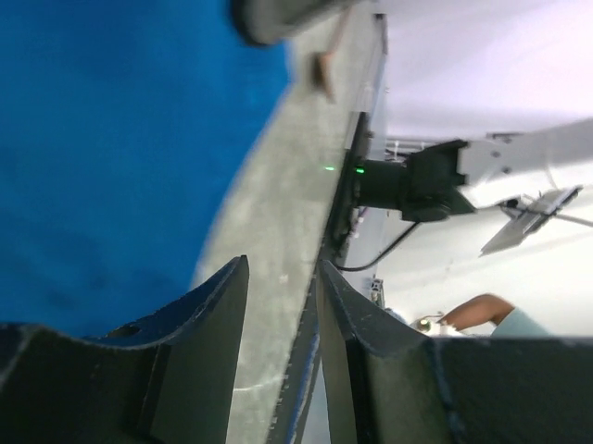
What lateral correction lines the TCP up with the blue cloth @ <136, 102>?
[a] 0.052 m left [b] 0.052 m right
[a] 0.052 m left
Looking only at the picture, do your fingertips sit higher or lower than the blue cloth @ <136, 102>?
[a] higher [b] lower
[b] lower
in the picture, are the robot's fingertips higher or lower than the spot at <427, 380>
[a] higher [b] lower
[a] higher
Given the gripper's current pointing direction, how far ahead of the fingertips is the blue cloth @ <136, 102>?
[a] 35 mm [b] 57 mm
[a] 35 mm
